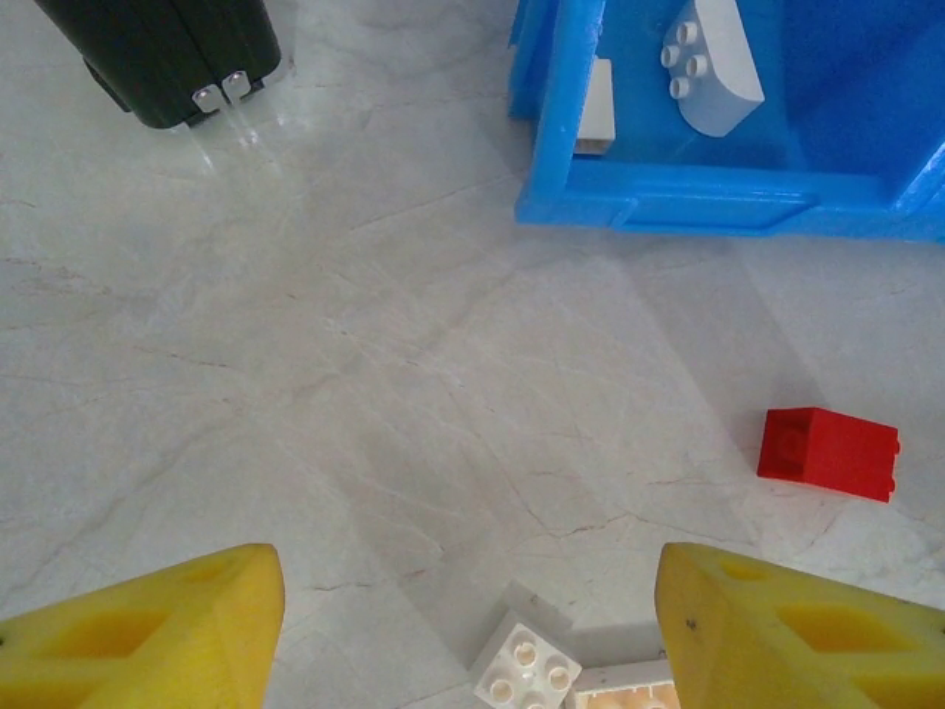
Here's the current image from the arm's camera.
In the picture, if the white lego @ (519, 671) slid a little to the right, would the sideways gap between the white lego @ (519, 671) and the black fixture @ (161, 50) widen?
Yes

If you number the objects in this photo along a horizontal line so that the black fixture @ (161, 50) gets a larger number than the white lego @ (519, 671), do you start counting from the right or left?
Right

